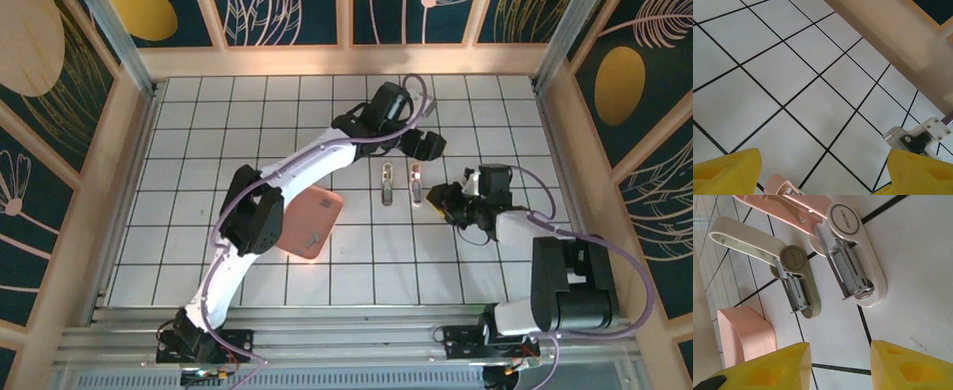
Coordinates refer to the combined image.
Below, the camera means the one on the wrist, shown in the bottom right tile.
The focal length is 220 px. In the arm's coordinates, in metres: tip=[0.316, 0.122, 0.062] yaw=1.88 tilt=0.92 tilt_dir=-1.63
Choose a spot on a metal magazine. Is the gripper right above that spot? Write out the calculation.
Metal magazine: at (849, 270)
Where the gripper would land: (909, 321)
Error right in the image ≈ -0.030 m
Error up in the image ≈ 0.028 m
Image right, in the arm's axes = (cos(yaw), sin(yaw)) = (cos(1.88), sin(1.88)) = (-0.304, 0.953)
Image up, in the arm's axes = (-sin(yaw), cos(yaw)) = (-0.953, -0.304)
Move = error right × image right + error up × image up = -0.030 × (-0.304, 0.953) + 0.028 × (-0.953, -0.304) = (-0.018, -0.037) m
New position = tip + move = (0.316, 0.122) + (-0.018, -0.037) = (0.298, 0.085) m
Distance to move = √((-0.018)² + (-0.037)²) = 0.041 m
Lined up (within 0.02 m)? 0.041 ≥ 0.02, so no
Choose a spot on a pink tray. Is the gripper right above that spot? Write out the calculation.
Pink tray: at (747, 331)
Where the gripper would land: (909, 321)
Error right in the image ≈ -0.202 m
Error up in the image ≈ -0.067 m
Image right, in the arm's axes = (cos(yaw), sin(yaw)) = (cos(1.88), sin(1.88)) = (-0.304, 0.953)
Image up, in the arm's axes = (-sin(yaw), cos(yaw)) = (-0.953, -0.304)
Move = error right × image right + error up × image up = -0.202 × (-0.304, 0.953) + (-0.067) × (-0.953, -0.304) = (0.125, -0.172) m
New position = tip + move = (0.316, 0.122) + (0.125, -0.172) = (0.441, -0.050) m
Distance to move = √(0.125² + (-0.172)²) = 0.213 m
Lined up (within 0.02 m)? 0.213 ≥ 0.02, so no
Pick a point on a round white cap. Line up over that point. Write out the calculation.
Round white cap: at (843, 220)
Where the gripper would land: (909, 321)
Error right in the image ≈ -0.035 m
Error up in the image ≈ 0.057 m
Image right, in the arm's axes = (cos(yaw), sin(yaw)) = (cos(1.88), sin(1.88)) = (-0.304, 0.953)
Image up, in the arm's axes = (-sin(yaw), cos(yaw)) = (-0.953, -0.304)
Move = error right × image right + error up × image up = -0.035 × (-0.304, 0.953) + 0.057 × (-0.953, -0.304) = (-0.044, -0.051) m
New position = tip + move = (0.316, 0.122) + (-0.044, -0.051) = (0.272, 0.071) m
Distance to move = √((-0.044)² + (-0.051)²) = 0.067 m
Lined up before the move (within 0.02 m)? 0.067 ≥ 0.02, so no
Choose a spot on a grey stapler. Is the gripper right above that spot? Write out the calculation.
Grey stapler: at (791, 258)
Where the gripper would land: (909, 321)
Error right in the image ≈ -0.102 m
Error up in the image ≈ 0.030 m
Image right, in the arm's axes = (cos(yaw), sin(yaw)) = (cos(1.88), sin(1.88)) = (-0.304, 0.953)
Image up, in the arm's axes = (-sin(yaw), cos(yaw)) = (-0.953, -0.304)
Move = error right × image right + error up × image up = -0.102 × (-0.304, 0.953) + 0.030 × (-0.953, -0.304) = (0.002, -0.106) m
New position = tip + move = (0.316, 0.122) + (0.002, -0.106) = (0.318, 0.016) m
Distance to move = √(0.002² + (-0.106)²) = 0.106 m
Lined up (within 0.02 m)? 0.106 ≥ 0.02, so no
